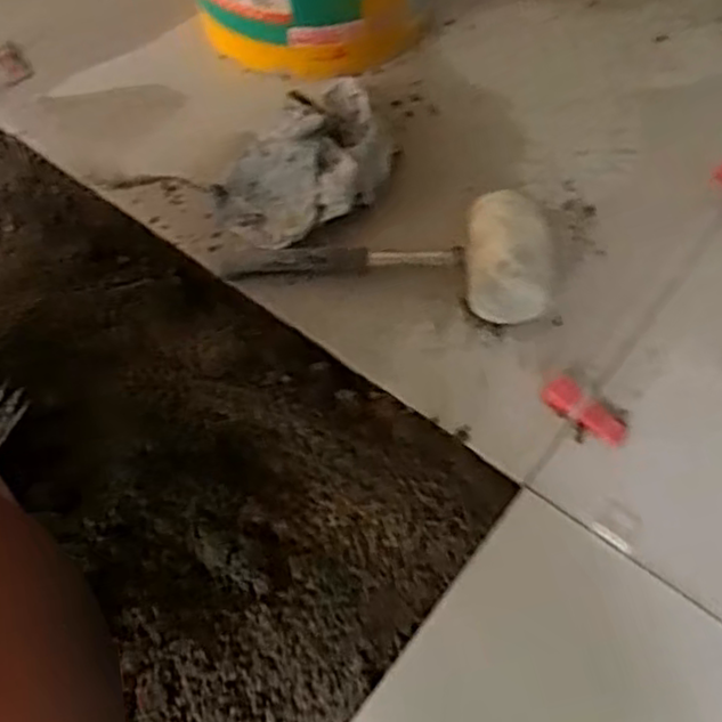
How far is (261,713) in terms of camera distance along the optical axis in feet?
1.72

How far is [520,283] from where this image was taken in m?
0.62

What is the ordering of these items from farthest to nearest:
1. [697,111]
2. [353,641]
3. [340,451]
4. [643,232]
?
[697,111] > [643,232] > [340,451] > [353,641]

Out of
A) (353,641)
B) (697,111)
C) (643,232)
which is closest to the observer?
(353,641)

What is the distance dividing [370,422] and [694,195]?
386 mm

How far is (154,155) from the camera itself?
2.561ft

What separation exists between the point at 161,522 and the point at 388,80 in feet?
1.72

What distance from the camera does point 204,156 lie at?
76.5 cm

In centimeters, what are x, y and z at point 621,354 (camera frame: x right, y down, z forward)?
(21.4, -0.7, 65.2)

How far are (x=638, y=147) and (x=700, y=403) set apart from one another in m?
0.28

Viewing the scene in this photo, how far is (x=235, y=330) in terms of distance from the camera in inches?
25.91

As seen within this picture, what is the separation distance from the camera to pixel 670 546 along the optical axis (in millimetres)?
582

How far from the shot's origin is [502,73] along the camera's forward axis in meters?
0.82

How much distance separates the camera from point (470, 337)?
671 millimetres

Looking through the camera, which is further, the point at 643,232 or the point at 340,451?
the point at 643,232

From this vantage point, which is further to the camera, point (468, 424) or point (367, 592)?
point (468, 424)

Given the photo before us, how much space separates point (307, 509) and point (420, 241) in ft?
0.83

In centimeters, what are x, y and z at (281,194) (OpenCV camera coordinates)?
(-7.5, -15.6, 71.7)

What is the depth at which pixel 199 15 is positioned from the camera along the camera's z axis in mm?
870

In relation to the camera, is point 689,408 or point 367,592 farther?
point 689,408

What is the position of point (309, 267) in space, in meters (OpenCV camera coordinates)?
(-0.046, -0.084, 0.688)

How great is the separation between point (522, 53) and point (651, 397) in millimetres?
416

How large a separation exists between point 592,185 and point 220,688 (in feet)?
1.80
